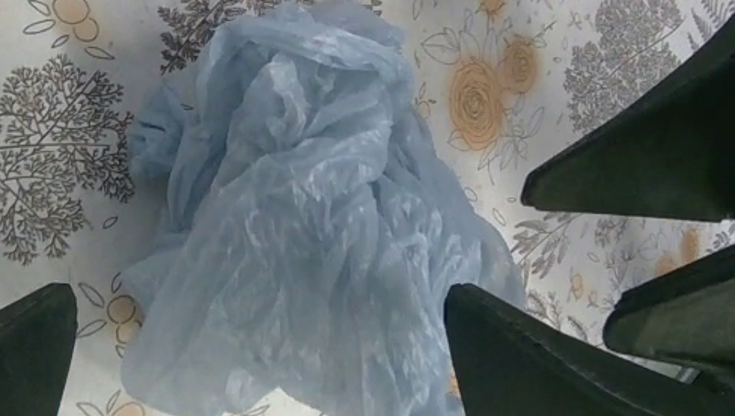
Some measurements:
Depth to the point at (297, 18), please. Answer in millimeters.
approx. 167 mm

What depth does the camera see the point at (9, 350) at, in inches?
approx. 4.0 in

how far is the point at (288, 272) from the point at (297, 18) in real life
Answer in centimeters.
approx. 6.6 cm

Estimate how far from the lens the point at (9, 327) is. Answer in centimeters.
approx. 10.4 cm

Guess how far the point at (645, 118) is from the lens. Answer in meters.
approx. 0.223 m

